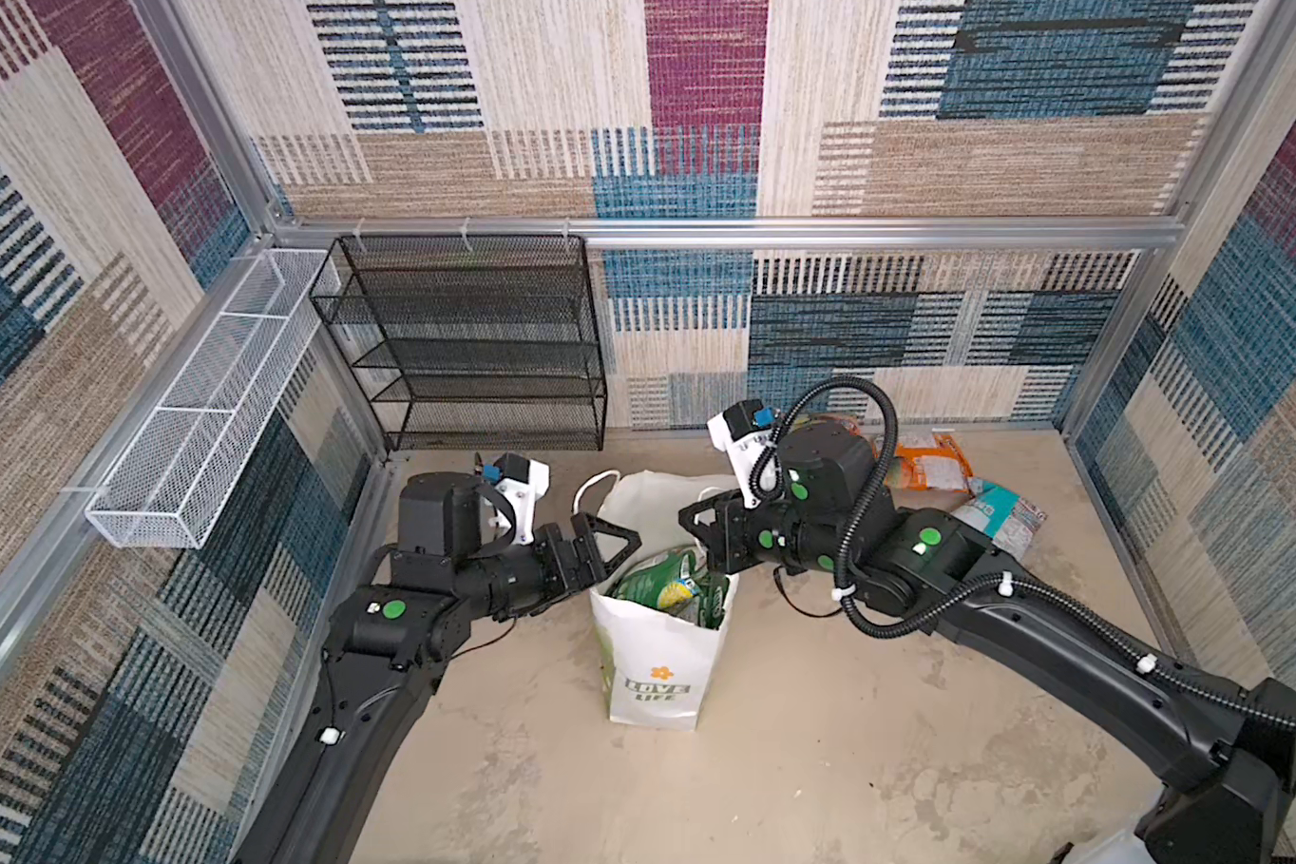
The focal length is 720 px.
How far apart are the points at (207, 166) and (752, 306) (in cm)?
71.9
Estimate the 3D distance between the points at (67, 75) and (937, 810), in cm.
115.4
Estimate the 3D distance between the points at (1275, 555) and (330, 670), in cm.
99.2
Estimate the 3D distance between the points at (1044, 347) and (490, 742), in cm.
102.4
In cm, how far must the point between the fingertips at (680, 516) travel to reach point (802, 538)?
16.3
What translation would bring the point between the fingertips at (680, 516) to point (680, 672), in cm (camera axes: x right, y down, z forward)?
-0.2, 17.0, 6.0
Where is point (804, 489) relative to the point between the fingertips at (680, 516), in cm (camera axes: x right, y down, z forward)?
9.8, -2.3, -17.2
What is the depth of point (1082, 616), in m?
0.481
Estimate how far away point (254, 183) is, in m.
0.894
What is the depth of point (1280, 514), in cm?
83.3
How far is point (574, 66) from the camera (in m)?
0.820
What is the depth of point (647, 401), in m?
1.231
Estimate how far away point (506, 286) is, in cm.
105.2
